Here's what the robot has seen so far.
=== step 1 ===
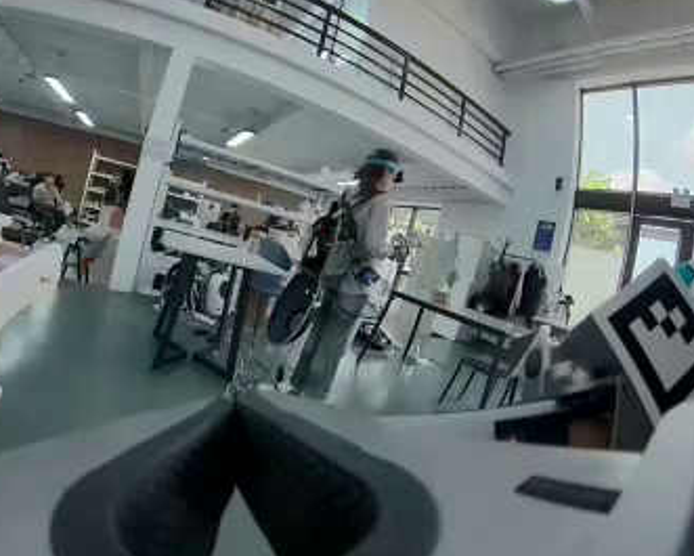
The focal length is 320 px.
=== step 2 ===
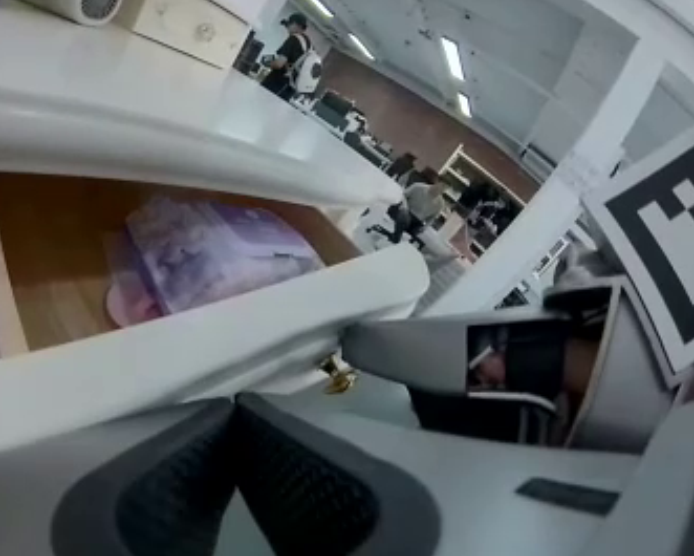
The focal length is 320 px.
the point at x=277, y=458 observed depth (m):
0.09
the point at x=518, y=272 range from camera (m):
2.02
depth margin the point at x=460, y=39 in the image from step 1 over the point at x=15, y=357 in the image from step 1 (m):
3.47
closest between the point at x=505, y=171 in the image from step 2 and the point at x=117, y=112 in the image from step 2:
point at x=117, y=112 in the image from step 2
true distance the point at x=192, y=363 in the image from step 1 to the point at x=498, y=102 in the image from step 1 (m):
6.20
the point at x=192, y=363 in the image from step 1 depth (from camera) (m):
1.75
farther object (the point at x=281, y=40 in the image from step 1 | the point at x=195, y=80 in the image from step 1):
point at x=195, y=80 in the image from step 1
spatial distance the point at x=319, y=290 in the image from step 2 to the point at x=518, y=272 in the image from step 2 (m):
2.16
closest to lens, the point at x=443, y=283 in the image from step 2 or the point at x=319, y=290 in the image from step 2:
point at x=319, y=290 in the image from step 2
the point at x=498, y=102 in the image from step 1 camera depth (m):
5.22
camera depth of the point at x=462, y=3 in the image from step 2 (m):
2.70
